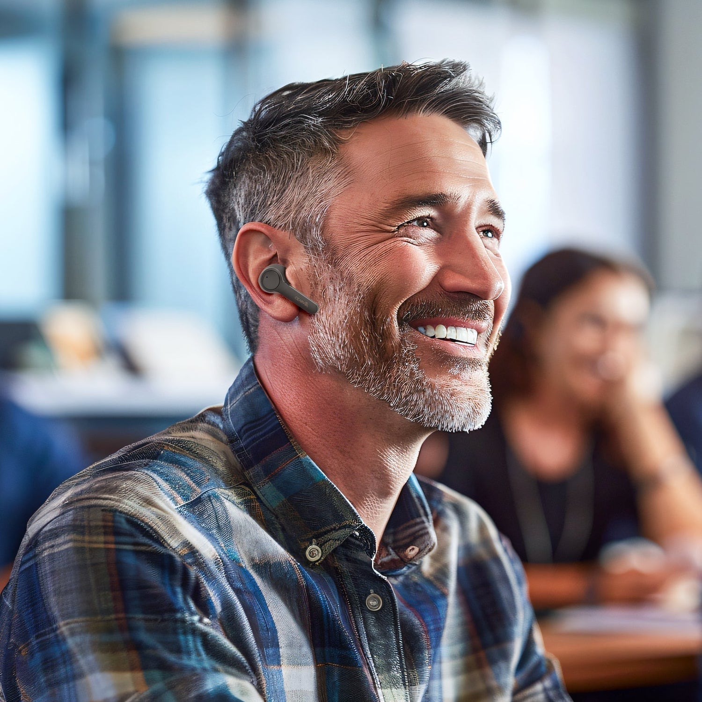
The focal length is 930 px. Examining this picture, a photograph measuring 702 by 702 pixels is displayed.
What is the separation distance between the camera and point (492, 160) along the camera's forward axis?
0.87 m

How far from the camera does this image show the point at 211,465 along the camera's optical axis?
2.42ft

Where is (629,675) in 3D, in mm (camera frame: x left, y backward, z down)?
(-505, -1686, 588)

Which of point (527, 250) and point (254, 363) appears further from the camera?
point (527, 250)

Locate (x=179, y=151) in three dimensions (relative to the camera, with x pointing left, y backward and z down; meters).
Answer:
(0.95, -5.14, -1.10)

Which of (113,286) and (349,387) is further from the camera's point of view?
(113,286)

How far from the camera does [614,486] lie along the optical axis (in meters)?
2.46

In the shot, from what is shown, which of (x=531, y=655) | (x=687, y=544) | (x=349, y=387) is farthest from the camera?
(x=687, y=544)

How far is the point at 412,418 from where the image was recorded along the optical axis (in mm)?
729

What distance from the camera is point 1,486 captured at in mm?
1809

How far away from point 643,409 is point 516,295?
0.54 metres

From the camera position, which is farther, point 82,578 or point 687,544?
point 687,544

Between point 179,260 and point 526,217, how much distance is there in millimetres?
1952

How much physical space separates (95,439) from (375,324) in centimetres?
267

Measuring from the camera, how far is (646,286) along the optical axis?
2.38 meters

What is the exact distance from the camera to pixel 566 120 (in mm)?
5285

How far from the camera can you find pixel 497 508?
231 centimetres

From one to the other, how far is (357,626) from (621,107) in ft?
16.9

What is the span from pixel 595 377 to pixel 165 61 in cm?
364

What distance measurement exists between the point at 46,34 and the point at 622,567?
4.15 m

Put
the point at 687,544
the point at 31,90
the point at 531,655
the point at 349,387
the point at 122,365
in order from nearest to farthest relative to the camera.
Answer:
the point at 349,387
the point at 531,655
the point at 687,544
the point at 122,365
the point at 31,90

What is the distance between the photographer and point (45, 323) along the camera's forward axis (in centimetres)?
402

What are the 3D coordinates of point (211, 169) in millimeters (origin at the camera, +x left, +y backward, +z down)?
(126, -842, -164)
